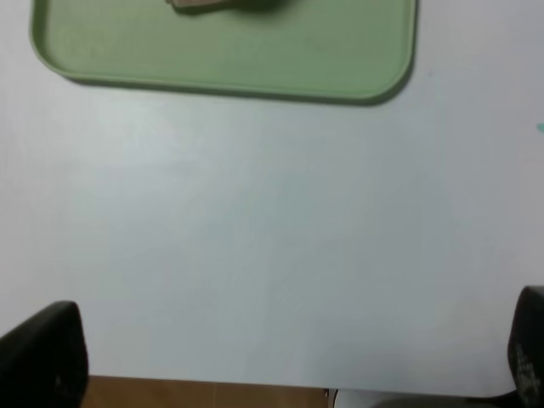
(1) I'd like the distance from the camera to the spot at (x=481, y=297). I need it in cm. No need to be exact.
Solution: The camera is 36 cm from the spot at (x=481, y=297).
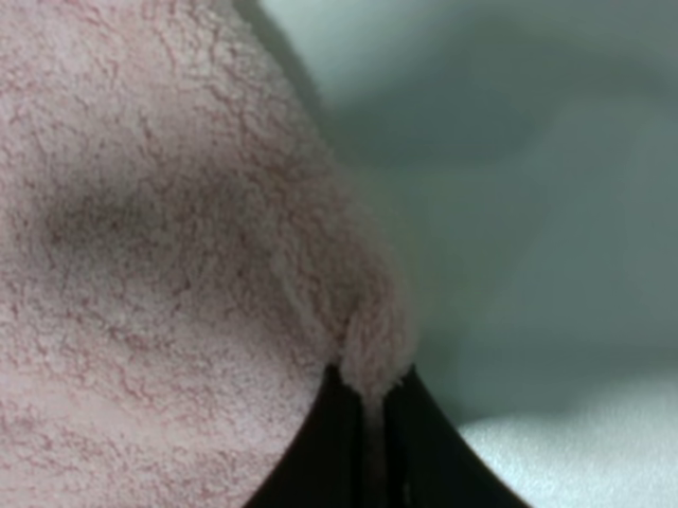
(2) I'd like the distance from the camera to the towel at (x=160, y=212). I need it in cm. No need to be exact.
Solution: The camera is 11 cm from the towel at (x=160, y=212).
